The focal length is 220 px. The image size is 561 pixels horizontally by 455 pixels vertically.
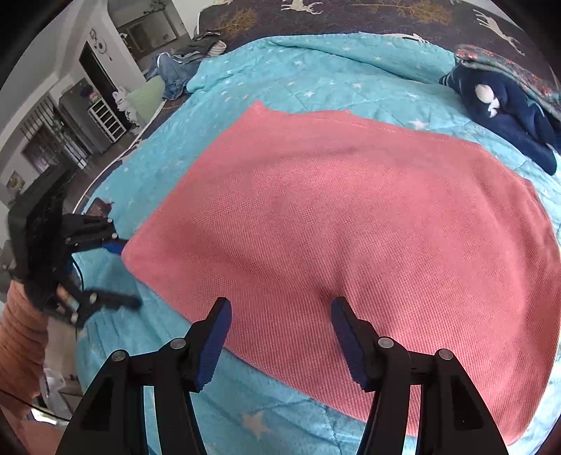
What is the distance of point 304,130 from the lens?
8.21 inches

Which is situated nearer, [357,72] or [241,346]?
[241,346]

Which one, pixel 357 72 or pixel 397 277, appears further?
pixel 357 72

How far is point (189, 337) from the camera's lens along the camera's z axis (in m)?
0.079

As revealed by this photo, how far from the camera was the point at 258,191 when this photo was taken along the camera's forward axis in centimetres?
16.9

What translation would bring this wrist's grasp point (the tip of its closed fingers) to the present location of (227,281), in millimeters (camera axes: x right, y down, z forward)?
(-39, -12, 14)

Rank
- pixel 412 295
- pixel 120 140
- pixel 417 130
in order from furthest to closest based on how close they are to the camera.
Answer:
pixel 120 140 > pixel 417 130 > pixel 412 295

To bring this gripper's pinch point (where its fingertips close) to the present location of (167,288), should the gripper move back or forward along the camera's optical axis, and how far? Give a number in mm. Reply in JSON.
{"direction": "forward", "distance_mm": 24}

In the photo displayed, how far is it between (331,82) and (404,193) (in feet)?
0.975

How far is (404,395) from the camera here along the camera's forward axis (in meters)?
0.046

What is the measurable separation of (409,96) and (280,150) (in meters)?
0.246

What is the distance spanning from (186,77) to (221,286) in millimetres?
1160

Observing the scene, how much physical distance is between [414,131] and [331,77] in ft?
0.807

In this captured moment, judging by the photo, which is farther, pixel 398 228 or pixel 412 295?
pixel 398 228

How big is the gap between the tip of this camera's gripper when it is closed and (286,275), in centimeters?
1.9

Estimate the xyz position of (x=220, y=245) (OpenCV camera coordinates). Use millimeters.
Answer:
(-47, 0, 158)

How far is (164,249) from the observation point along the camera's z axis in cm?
17.1

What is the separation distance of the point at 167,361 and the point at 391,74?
2.337ft

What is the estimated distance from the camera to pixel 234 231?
0.160 metres

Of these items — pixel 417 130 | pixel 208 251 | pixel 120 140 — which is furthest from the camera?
pixel 120 140

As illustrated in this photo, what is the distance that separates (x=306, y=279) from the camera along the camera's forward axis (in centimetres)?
13.0

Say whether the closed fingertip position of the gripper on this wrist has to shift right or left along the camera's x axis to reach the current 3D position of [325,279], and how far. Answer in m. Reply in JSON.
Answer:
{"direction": "right", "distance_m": 0.025}

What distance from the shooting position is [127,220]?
0.415 meters

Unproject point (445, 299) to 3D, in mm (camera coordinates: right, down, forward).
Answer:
(97, 32, 99)

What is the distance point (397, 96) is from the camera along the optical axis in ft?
0.771

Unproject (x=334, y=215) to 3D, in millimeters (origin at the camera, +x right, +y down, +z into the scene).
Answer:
(36, -21, 147)

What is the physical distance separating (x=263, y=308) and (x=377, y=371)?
81 mm
